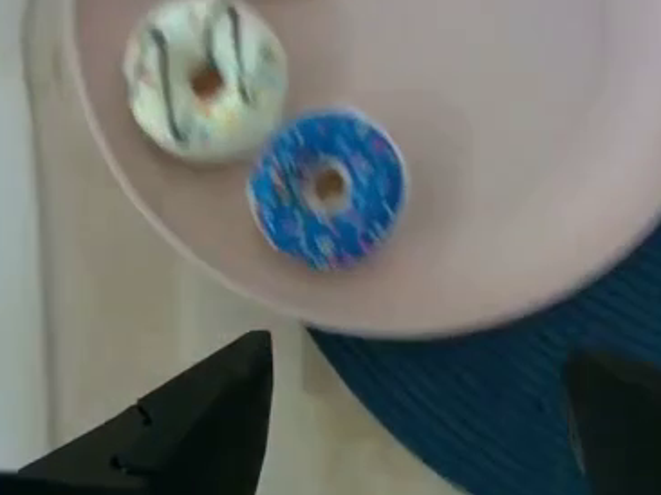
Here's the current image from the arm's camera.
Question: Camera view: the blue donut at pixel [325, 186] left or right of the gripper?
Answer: left

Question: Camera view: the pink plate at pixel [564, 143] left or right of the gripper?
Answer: right

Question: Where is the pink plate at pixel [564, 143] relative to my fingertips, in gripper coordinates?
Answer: 2.0 inches right / 1.1 inches up / 3.4 inches forward

